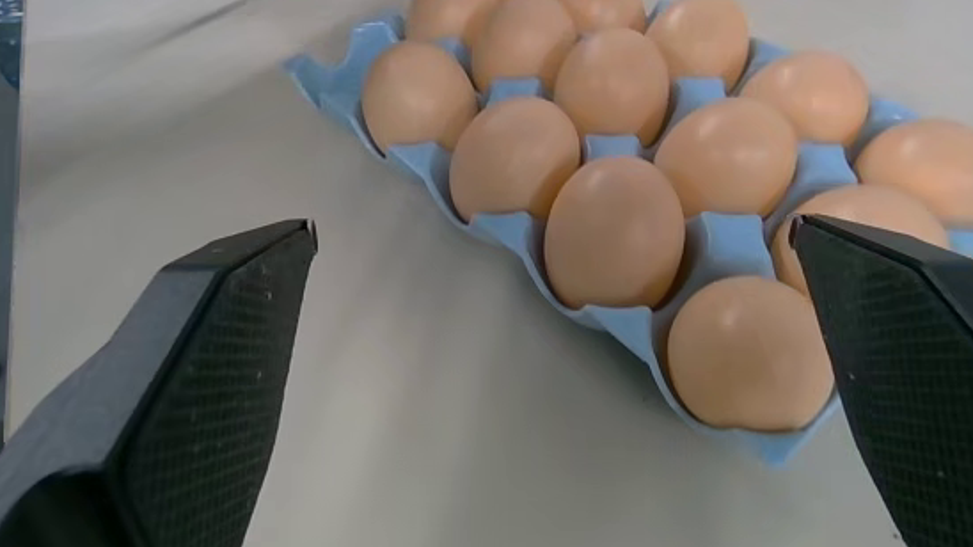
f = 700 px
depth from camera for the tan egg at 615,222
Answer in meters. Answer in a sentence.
Looking through the camera, the tan egg at 615,222 is about 0.182 m away.
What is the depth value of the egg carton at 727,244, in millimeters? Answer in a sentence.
In camera coordinates, the egg carton at 727,244 has a depth of 192 mm.
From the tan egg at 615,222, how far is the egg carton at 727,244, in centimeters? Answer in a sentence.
The Euclidean distance from the tan egg at 615,222 to the egg carton at 727,244 measures 3.4 cm.
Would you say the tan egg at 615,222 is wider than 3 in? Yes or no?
No.
